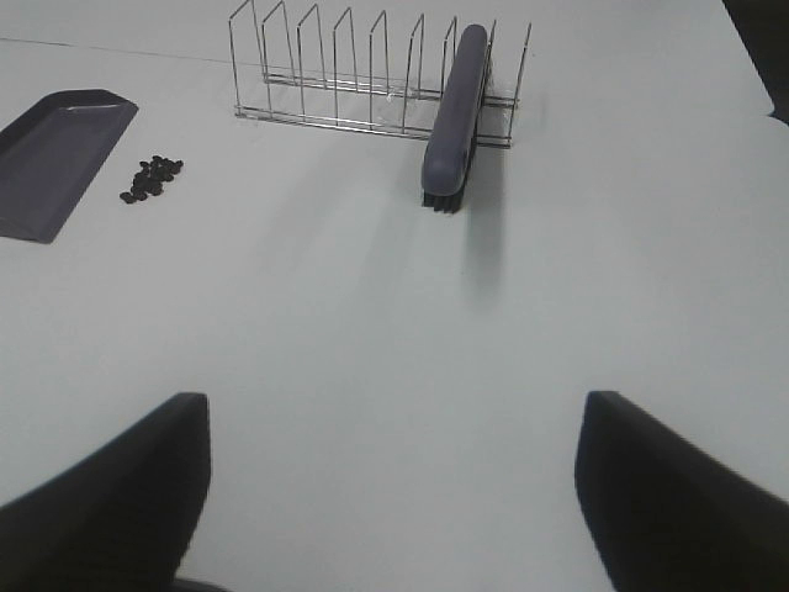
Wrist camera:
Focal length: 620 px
Lining the jaws up with the brush requires a translation of 51 mm to the right and 18 mm up.
The estimated depth of the brush from the camera is 447 mm.
